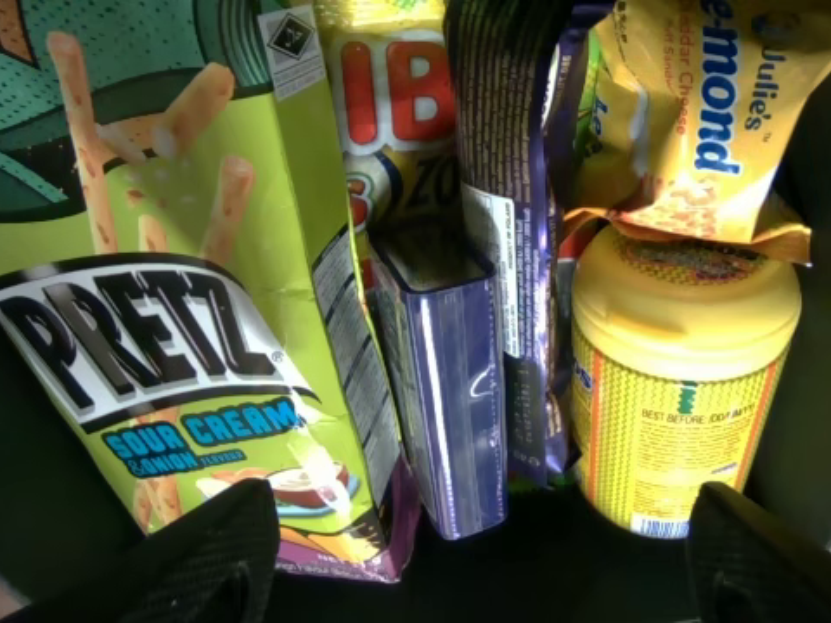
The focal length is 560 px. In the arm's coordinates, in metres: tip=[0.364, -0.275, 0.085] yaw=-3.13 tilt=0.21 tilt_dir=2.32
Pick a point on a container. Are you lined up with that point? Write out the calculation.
Container: pixel (688, 305)
Spot straight below the gripper: (451, 372)
Offset right in the picture ≈ 0.052 m
Offset up in the picture ≈ 0.012 m
Picture right, in the arm's axes = (cos(yaw), sin(yaw)) = (cos(-3.13), sin(-3.13)) = (-1.000, -0.012)
Picture up, in the arm's axes = (-sin(yaw), cos(yaw)) = (0.012, -1.000)
Move = offset right × picture right + offset up × picture up = 0.052 × (-1.000, -0.012) + 0.012 × (0.012, -1.000) = (-0.052, -0.013) m
Goal = tip + move = (0.364, -0.275) + (-0.052, -0.013) = (0.312, -0.288) m
Length of the move = √((-0.052)² + (-0.013)²) = 0.054 m
Lined up (within 0.02 m)? 0.054 ≥ 0.02, so no
